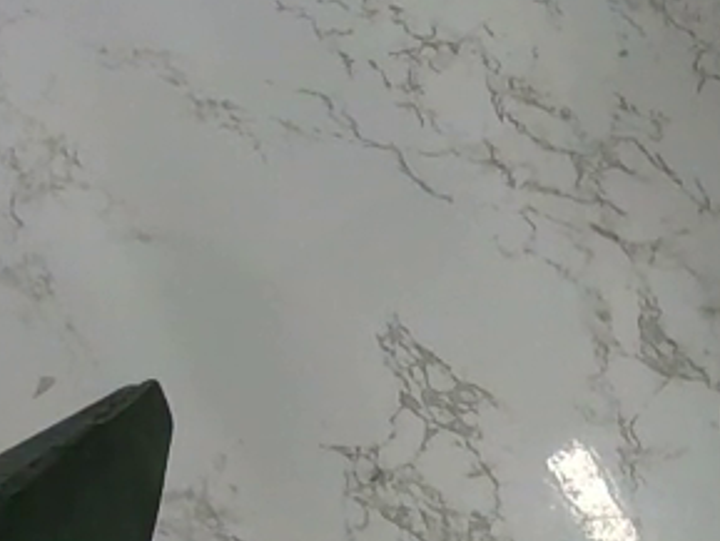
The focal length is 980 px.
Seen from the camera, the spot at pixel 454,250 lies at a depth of 34.0 cm.
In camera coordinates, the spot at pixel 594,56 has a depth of 32.0 cm.
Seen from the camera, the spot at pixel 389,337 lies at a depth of 35.0 cm.
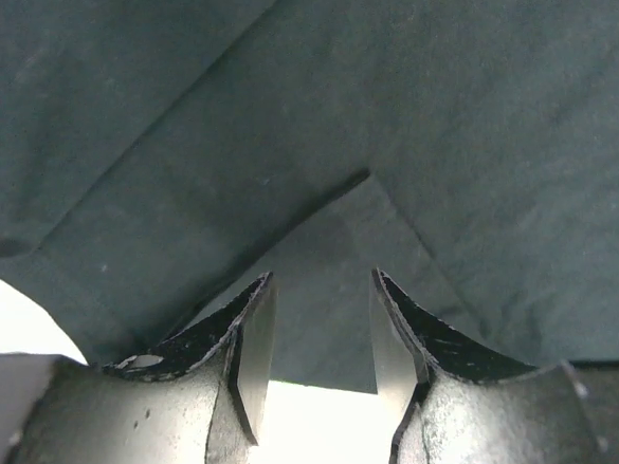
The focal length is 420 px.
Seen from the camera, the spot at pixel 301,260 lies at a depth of 17.8 cm.
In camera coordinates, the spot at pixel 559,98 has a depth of 14.0 cm.
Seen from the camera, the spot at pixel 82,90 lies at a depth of 14.1 cm.
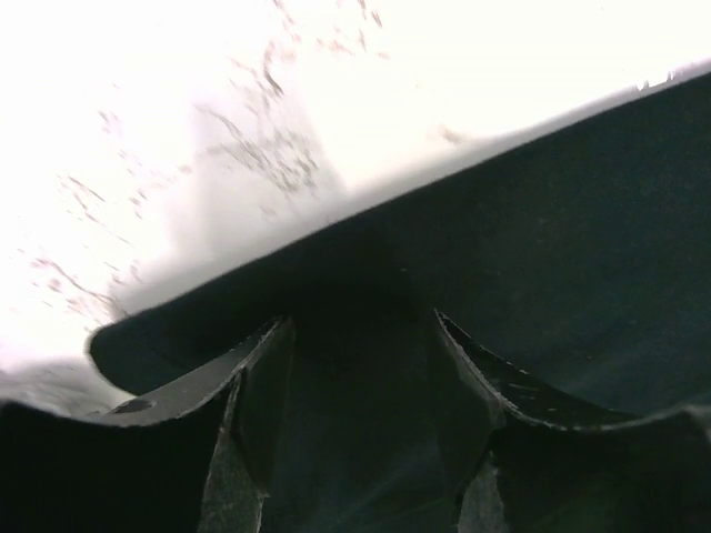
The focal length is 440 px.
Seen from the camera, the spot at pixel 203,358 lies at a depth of 15.5 cm.
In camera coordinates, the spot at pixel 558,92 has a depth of 13.9 cm.
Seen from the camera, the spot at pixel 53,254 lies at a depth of 14.3 cm.
